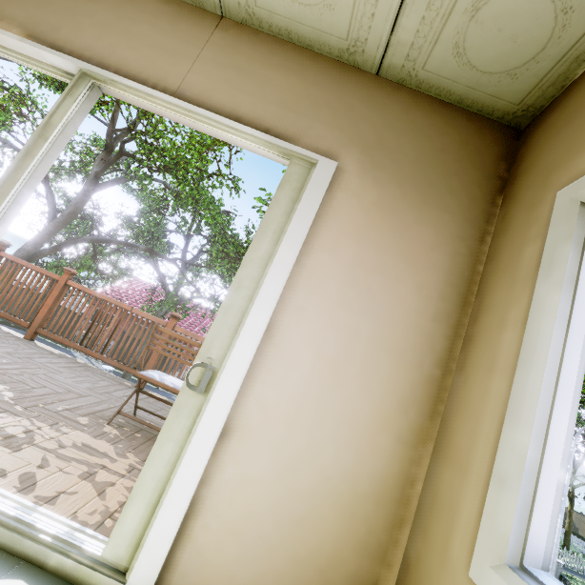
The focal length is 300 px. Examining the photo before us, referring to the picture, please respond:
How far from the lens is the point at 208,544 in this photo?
4.10 feet

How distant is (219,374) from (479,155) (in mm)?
1823

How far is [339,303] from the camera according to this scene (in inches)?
58.6

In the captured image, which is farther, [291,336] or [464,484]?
[291,336]

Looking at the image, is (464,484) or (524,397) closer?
(524,397)

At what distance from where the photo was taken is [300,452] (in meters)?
1.34

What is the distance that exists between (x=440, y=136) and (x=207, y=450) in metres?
2.01

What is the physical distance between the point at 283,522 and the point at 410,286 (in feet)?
3.93

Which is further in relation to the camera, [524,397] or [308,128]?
[308,128]

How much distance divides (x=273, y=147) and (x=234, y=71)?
554 mm

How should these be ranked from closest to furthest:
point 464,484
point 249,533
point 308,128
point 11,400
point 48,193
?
point 464,484 < point 249,533 < point 308,128 < point 11,400 < point 48,193

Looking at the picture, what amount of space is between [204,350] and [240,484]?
591 millimetres

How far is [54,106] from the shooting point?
163 cm

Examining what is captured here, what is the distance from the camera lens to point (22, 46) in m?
1.73

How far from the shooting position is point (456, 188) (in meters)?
1.66

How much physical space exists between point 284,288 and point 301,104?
3.54ft

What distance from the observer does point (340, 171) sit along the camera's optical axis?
5.40ft

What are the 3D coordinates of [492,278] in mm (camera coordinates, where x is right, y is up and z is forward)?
(952, 66, 1443)

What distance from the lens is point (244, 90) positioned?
1.73 m

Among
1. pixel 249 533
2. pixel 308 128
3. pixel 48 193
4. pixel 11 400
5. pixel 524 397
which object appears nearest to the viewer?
pixel 524 397

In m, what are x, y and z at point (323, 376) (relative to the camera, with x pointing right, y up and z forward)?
(0.14, -0.39, 1.41)

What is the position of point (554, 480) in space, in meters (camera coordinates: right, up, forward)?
(0.75, -0.54, 0.86)

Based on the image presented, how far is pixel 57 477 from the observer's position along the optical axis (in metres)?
1.73
